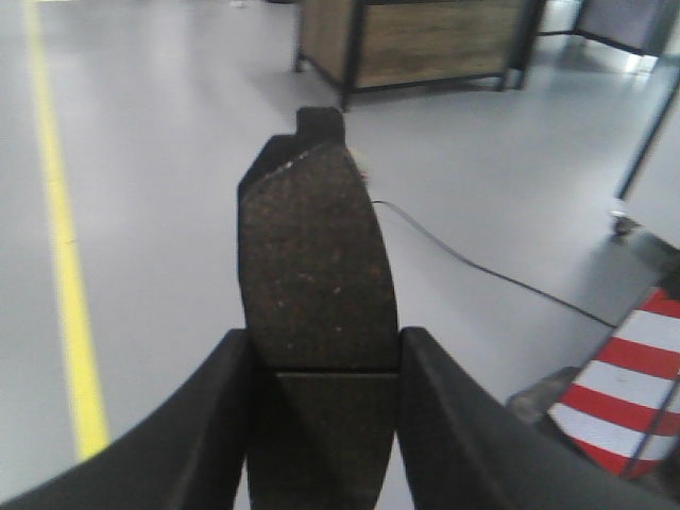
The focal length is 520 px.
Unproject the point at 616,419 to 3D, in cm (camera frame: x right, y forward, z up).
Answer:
(57.8, 105.3, -37.3)

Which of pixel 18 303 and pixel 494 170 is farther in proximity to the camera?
pixel 494 170

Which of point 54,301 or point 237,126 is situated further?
point 237,126

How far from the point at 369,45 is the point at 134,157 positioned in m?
1.271

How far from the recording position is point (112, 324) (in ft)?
4.738

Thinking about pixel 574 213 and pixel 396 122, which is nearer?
pixel 574 213

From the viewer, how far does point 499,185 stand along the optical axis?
2.274 metres

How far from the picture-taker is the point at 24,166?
6.842 feet

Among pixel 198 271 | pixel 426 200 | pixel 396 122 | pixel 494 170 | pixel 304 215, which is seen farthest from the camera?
pixel 396 122

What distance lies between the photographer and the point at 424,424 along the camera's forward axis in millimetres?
96

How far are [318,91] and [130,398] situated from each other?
2.158m

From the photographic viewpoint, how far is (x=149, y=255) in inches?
66.75

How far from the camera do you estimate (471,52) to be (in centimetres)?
296.2

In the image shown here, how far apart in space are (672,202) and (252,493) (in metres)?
2.025

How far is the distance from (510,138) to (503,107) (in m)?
0.435

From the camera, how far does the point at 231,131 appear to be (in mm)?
2494

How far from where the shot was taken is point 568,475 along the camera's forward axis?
0.066 m

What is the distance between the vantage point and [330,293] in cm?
11.3

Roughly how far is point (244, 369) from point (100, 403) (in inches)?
51.18

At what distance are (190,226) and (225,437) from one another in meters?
1.810

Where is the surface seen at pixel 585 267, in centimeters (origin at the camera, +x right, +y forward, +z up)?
(90.4, 184.2, -12.2)

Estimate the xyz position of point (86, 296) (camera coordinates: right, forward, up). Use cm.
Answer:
(-69.8, 152.2, -18.7)

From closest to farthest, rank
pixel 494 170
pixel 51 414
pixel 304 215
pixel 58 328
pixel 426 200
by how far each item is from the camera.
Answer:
pixel 304 215 < pixel 51 414 < pixel 58 328 < pixel 426 200 < pixel 494 170
